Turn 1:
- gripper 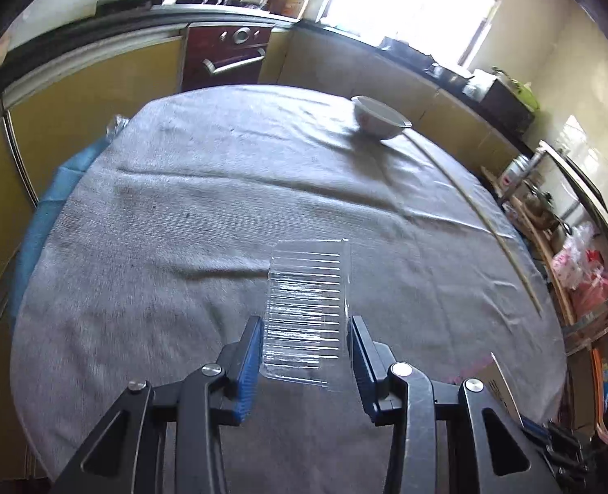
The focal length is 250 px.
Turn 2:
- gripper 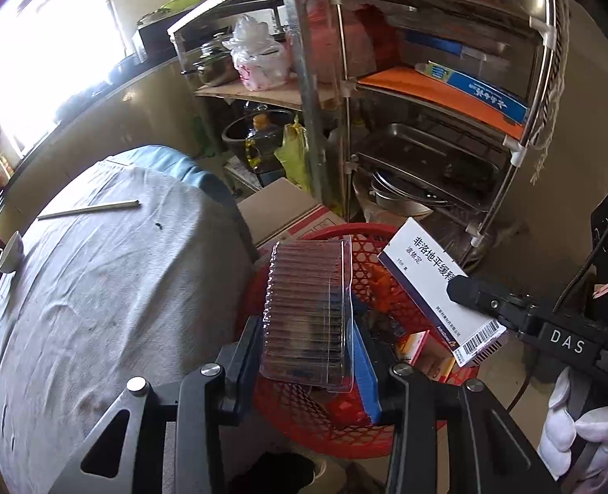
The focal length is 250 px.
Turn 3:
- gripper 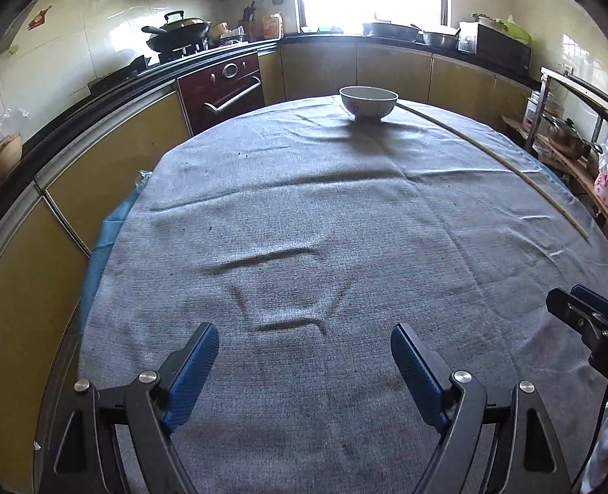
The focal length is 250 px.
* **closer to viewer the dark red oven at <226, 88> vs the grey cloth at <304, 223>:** The grey cloth.
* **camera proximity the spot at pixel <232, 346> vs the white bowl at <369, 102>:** The spot at pixel <232, 346>.
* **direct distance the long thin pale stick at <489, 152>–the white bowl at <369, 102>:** 25.3 cm.
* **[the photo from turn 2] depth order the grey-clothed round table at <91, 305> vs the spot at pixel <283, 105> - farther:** The spot at pixel <283, 105>.
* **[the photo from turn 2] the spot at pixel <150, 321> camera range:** 17.8 cm.
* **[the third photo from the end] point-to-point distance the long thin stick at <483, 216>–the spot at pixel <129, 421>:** 57.1 cm.
